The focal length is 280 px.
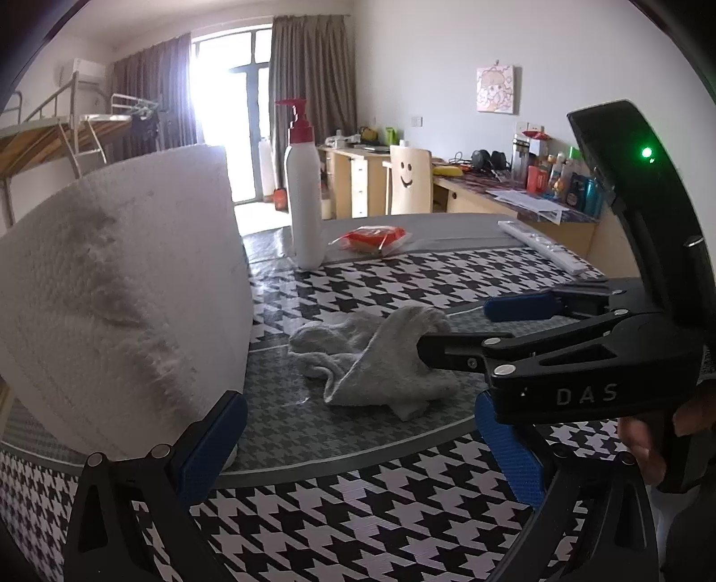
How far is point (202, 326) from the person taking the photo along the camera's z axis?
12.3 centimetres

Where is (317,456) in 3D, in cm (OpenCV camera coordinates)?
(-2.6, 8.5, 14.5)

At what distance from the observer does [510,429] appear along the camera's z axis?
78 mm

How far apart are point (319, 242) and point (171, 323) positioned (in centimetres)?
23.6

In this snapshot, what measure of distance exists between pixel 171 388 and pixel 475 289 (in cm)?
29.3

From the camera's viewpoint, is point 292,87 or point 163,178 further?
point 292,87

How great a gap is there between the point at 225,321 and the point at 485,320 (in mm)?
224

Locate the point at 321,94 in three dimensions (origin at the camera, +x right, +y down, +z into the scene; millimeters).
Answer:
(-496, -2799, 2717)

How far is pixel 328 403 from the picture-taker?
158mm

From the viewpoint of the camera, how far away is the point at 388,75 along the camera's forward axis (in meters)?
1.955

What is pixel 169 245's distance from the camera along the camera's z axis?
0.298 ft

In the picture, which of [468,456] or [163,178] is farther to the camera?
[468,456]

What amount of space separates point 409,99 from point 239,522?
260.7 cm

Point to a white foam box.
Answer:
(121,296)

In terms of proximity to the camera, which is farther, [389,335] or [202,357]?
[389,335]

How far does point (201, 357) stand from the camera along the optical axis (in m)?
0.116

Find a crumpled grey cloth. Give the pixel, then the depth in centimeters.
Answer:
(381,363), 17.0 centimeters

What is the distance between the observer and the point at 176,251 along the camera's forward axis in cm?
9.7

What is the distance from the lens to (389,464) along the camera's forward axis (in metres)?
0.142

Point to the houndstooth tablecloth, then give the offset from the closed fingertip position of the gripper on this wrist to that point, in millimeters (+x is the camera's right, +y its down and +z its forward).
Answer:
(358, 502), offset (-1, 68, -7)
